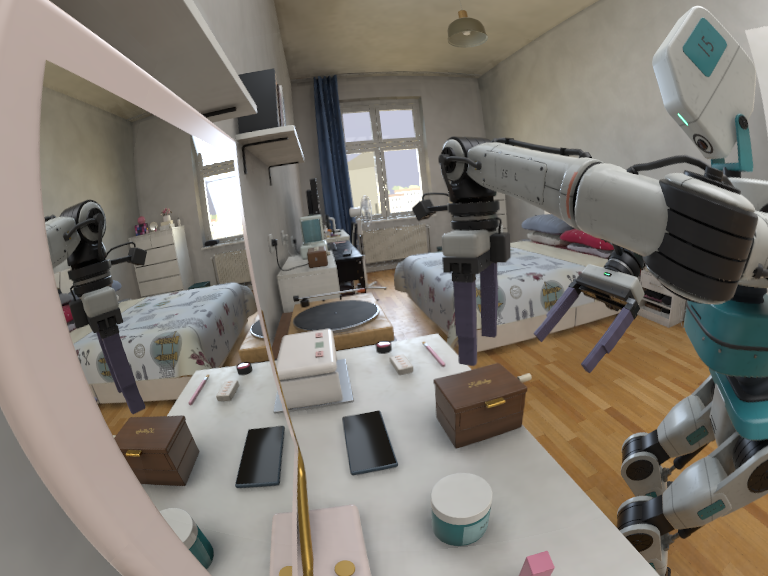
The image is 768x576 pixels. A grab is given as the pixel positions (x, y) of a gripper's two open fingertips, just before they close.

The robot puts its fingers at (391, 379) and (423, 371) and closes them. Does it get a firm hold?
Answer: No

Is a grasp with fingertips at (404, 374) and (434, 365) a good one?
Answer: No

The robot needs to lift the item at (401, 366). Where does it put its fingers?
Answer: [[383, 370], [420, 364]]

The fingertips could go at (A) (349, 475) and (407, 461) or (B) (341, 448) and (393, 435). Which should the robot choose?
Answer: B

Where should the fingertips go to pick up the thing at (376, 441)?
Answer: [[340, 446], [395, 435]]

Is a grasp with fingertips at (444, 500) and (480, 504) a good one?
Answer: No

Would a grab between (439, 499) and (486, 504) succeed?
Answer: No

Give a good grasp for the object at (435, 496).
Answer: [[422, 509], [499, 509]]

